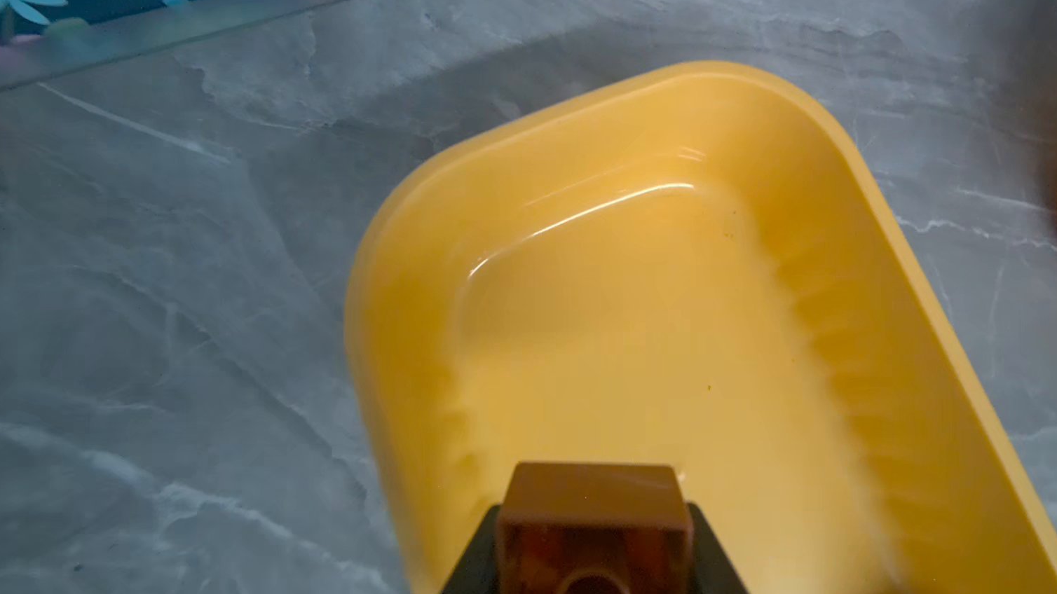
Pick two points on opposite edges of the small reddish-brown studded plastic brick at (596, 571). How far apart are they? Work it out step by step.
Physical span: about 2.8 cm
Edge pixels: (498, 571), (689, 571)
Span in the image = 689 - 498 = 191 px
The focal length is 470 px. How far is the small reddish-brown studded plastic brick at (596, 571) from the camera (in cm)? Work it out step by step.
Distance from the camera = focal length * physical span / span in the image = 470 * 2.8 / 191 = 6.9 cm
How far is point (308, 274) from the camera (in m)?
0.20
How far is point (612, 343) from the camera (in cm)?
19.3
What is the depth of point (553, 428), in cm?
18.5
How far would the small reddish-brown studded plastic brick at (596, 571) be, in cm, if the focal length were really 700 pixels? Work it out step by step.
Distance from the camera = focal length * physical span / span in the image = 700 * 2.8 / 191 = 10.3 cm
